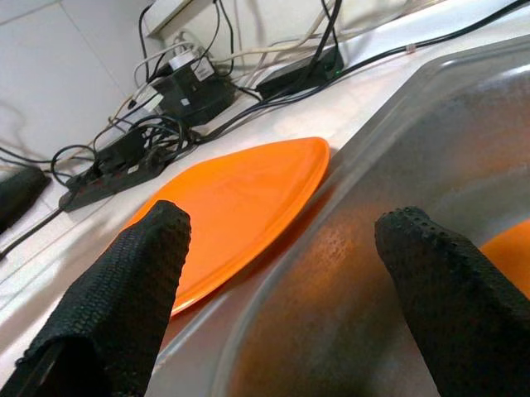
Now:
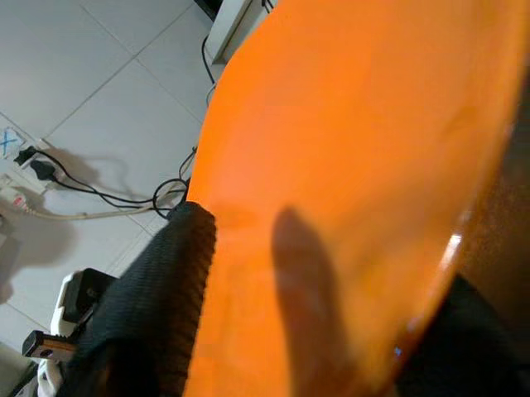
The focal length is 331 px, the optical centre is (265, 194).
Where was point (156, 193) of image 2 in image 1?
[57, 156]
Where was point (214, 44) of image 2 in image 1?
[154, 18]
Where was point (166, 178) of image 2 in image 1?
[72, 142]
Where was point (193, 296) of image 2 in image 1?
on the gripper
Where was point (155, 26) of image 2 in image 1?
out of view
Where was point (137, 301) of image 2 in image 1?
on the gripper
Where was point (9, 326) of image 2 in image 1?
out of view
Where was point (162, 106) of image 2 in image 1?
[82, 65]
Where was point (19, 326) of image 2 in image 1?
out of view
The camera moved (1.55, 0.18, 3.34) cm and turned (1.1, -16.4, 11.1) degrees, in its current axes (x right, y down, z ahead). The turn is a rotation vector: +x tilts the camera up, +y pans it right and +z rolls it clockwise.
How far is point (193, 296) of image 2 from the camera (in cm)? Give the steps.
Same point in image 1: it moves with the camera, so can't triangulate
Depth by eye ≈ 6.8 cm
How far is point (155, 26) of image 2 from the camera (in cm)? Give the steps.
Same point in image 1: out of view, so can't triangulate
Depth by eye ≈ 75.1 cm
